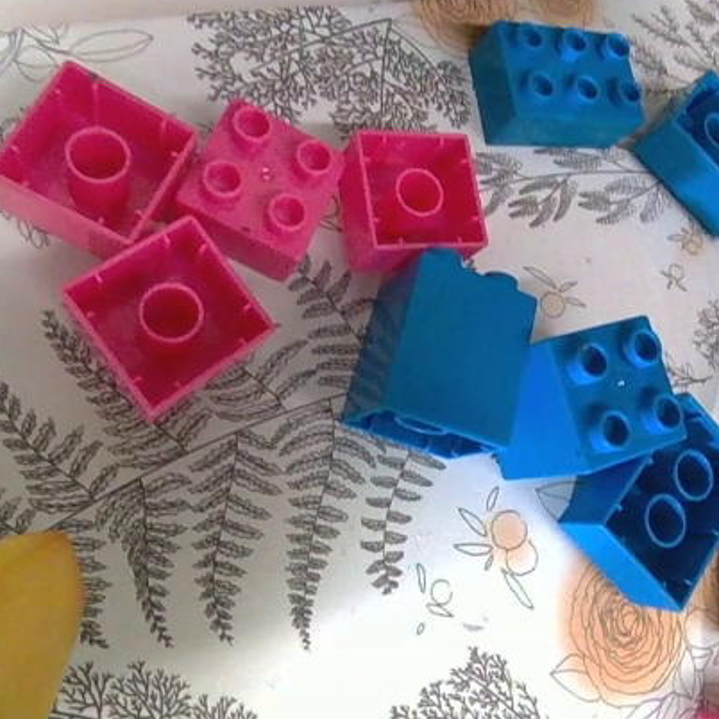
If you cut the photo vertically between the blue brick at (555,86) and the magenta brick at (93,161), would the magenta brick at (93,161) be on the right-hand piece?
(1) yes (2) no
2
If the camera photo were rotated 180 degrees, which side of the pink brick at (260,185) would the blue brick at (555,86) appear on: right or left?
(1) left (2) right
1
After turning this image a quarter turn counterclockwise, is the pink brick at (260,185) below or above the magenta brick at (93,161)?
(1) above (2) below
1
